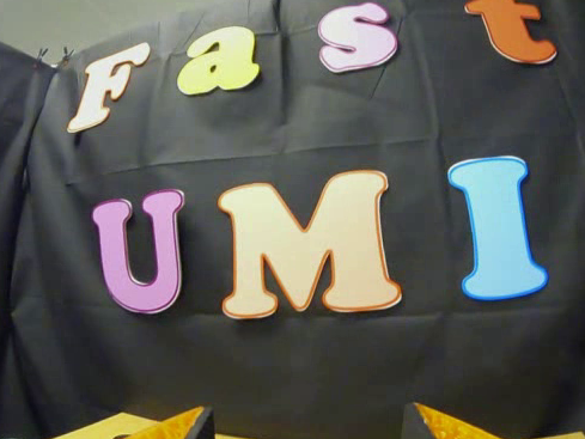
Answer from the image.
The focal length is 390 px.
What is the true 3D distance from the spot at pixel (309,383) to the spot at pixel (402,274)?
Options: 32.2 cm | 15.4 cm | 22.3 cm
32.2 cm

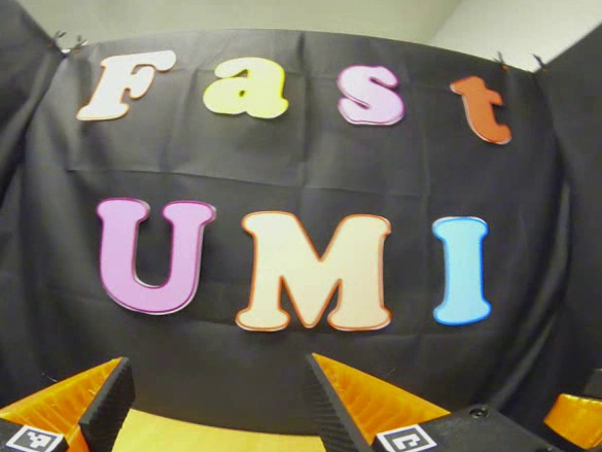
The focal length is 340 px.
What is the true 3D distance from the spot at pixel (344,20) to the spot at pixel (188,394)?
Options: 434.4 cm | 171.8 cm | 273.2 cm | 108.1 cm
273.2 cm

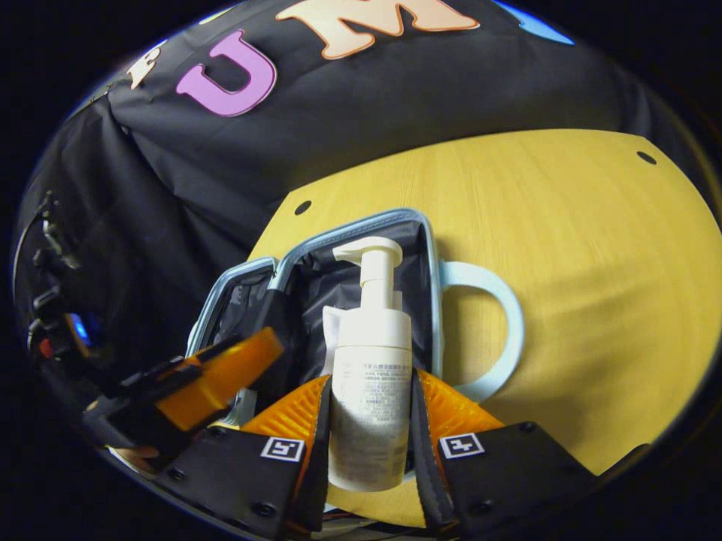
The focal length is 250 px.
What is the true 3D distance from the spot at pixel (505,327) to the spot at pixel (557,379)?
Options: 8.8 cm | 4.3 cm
8.8 cm

